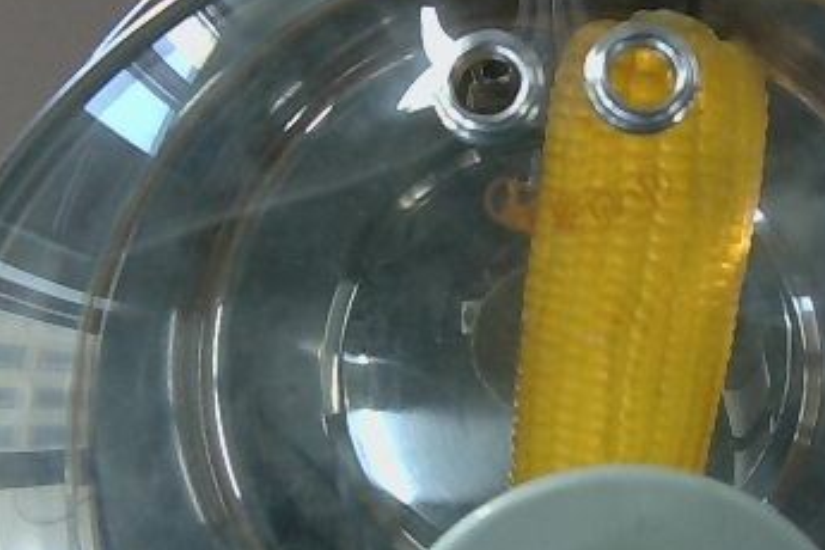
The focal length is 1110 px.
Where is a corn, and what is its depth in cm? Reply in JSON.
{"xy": [644, 214], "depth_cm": 23.9}
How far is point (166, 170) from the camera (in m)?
0.219
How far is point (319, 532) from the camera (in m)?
0.288
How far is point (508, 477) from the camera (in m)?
0.270
